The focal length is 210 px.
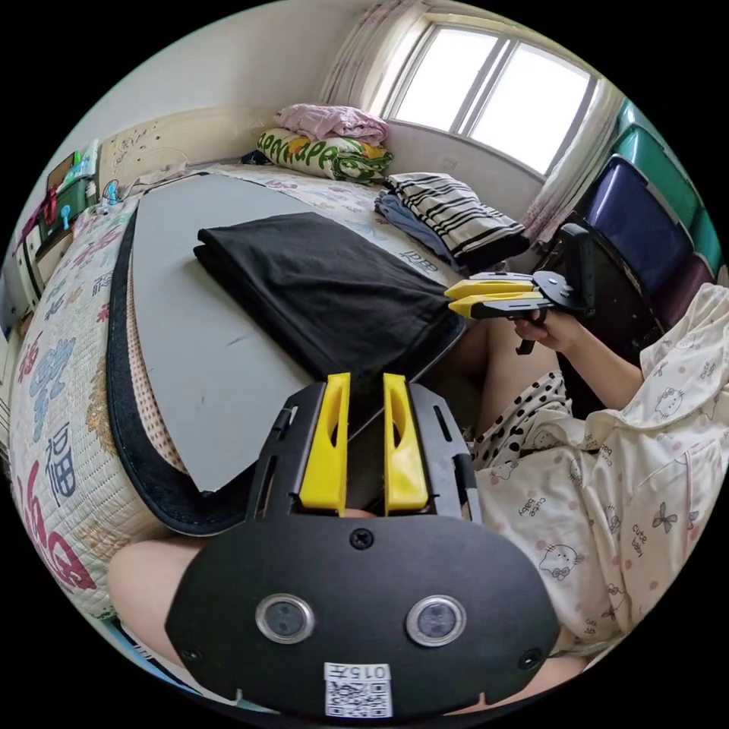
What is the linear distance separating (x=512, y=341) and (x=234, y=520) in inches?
27.59

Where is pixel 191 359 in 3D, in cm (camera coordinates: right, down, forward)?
(-22.0, -1.7, 21.2)

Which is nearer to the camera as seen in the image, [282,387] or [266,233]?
[282,387]

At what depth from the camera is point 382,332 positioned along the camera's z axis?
305 millimetres

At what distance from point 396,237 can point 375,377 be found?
2.009 ft

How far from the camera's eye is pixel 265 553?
4.0 centimetres

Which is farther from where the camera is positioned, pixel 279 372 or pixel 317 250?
pixel 317 250

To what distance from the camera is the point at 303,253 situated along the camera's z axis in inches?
14.19

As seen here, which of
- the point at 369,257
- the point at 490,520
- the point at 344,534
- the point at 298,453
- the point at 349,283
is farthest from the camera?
the point at 369,257

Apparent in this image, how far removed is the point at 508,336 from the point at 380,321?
17.74 inches

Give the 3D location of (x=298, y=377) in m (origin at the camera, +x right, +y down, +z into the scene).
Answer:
(-0.082, 0.005, 0.246)

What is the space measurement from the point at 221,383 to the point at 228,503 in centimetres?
13.2

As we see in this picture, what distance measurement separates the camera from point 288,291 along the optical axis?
0.291m

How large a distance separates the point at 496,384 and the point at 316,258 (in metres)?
0.523

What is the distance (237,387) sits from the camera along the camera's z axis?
216 millimetres

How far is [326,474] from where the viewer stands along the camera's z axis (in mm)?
69

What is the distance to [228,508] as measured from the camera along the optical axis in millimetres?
163

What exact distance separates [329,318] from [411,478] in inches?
10.20

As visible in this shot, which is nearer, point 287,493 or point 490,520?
point 287,493

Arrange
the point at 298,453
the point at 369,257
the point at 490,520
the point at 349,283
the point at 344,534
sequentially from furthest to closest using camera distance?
the point at 369,257 → the point at 349,283 → the point at 490,520 → the point at 298,453 → the point at 344,534

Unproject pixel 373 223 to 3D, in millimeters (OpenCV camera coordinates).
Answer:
(23, -550, 674)

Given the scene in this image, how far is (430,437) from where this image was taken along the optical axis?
82 millimetres

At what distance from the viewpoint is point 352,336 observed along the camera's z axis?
0.287 metres
